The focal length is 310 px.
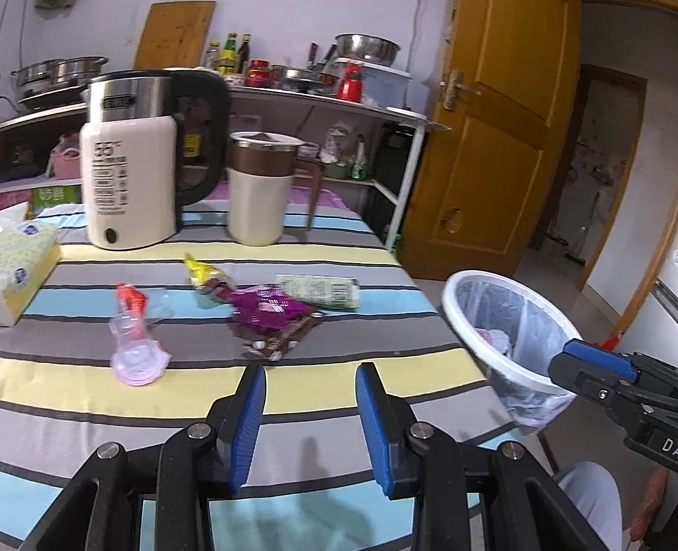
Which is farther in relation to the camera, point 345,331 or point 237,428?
point 345,331

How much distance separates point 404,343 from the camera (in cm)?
28.9

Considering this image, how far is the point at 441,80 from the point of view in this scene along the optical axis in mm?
1054

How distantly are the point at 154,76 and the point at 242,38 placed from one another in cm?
108.8

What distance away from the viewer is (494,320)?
0.491 m

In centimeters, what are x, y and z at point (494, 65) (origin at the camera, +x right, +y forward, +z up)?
(68.3, 98.3, 89.4)

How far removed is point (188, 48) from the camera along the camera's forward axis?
92.9 cm

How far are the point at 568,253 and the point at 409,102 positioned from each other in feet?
8.904

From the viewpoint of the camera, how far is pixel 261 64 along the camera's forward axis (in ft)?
3.454

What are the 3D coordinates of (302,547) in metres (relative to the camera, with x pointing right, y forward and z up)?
(-0.016, 0.119, -0.145)

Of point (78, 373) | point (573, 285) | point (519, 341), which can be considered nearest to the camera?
point (78, 373)

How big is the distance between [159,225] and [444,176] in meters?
1.189

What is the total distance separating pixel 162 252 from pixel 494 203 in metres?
1.453

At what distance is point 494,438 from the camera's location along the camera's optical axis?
0.681ft

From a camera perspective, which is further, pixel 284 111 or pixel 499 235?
pixel 499 235

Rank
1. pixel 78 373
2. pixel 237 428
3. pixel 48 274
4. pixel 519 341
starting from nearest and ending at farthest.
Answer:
pixel 237 428 → pixel 78 373 → pixel 48 274 → pixel 519 341

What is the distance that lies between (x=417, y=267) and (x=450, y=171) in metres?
0.477

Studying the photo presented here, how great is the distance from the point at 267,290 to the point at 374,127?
1.341 metres

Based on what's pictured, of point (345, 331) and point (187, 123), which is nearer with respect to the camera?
point (345, 331)

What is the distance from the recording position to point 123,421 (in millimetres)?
152

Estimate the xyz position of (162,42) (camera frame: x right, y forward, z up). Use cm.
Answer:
(-70.7, 87.9, 100.1)

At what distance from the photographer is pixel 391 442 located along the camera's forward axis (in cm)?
7.3

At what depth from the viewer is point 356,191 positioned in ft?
4.890
